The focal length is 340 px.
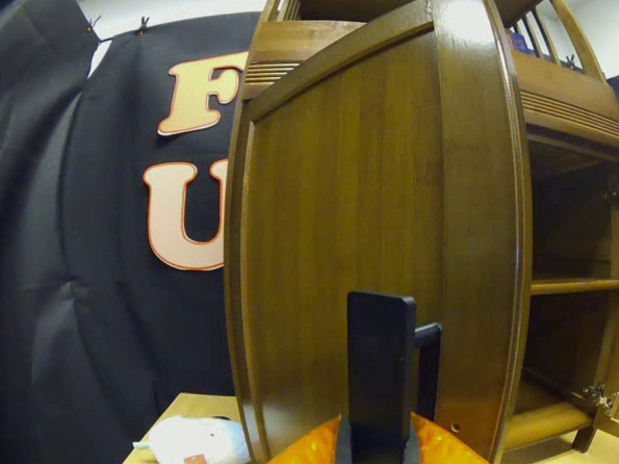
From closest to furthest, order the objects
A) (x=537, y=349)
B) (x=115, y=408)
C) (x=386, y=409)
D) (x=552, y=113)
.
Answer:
(x=386, y=409) → (x=552, y=113) → (x=537, y=349) → (x=115, y=408)

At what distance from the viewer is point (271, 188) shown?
29.2cm

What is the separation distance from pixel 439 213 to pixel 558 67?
440 mm

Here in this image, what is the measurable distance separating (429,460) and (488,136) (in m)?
0.14

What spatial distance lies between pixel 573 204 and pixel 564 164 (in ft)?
0.32

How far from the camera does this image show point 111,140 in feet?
2.63

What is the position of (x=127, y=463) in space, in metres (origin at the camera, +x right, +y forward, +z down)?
(-0.351, 0.377, 0.426)

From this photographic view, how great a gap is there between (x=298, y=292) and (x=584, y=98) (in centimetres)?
49.0

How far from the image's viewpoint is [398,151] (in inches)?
6.58

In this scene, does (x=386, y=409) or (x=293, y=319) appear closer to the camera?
(x=386, y=409)

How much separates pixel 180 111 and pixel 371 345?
35.90 inches

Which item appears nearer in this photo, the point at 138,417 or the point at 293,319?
the point at 293,319

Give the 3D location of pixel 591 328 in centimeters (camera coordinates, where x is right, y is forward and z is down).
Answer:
(45.4, 37.6, 16.9)

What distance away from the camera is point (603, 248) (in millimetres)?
365

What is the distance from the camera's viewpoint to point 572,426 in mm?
319

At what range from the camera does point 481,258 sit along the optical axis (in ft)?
0.39

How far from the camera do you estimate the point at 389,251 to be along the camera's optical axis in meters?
0.17

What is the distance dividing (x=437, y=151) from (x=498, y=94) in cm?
4.4

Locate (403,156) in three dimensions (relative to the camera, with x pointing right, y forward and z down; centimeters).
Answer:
(4.7, 16.4, -4.5)

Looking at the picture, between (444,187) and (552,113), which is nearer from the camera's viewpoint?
(444,187)

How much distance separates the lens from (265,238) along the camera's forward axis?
0.967 ft

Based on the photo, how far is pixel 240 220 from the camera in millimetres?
330

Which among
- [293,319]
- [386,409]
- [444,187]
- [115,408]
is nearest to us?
[386,409]
